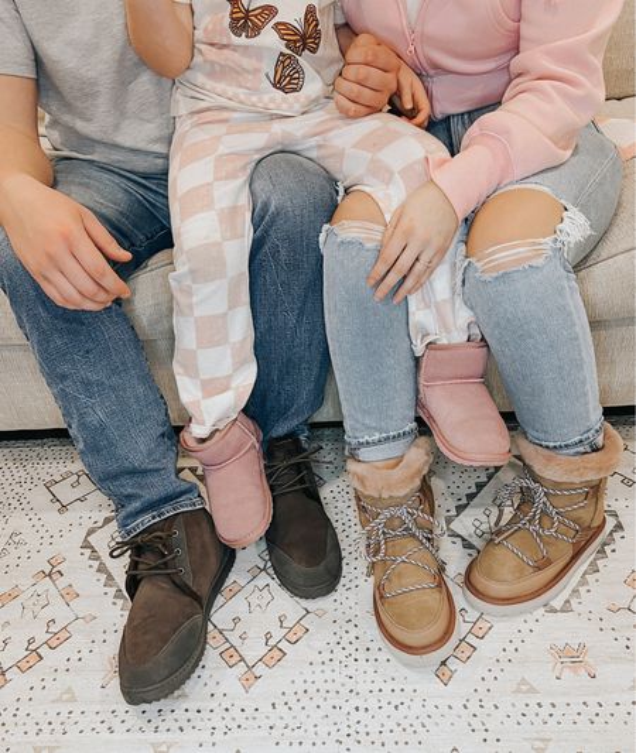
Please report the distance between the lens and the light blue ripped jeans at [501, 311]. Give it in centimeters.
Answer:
roughly 117.6 centimeters
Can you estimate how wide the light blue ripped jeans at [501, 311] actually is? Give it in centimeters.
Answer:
roughly 40.6 centimeters
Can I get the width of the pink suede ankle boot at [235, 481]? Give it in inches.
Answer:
roughly 2.9 inches
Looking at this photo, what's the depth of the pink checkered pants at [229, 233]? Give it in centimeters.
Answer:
roughly 124.1 centimeters
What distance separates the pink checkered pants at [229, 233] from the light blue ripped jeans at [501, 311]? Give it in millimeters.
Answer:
roughly 324 millimeters
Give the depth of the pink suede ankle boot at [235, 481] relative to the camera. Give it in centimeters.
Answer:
roughly 132.1 centimeters
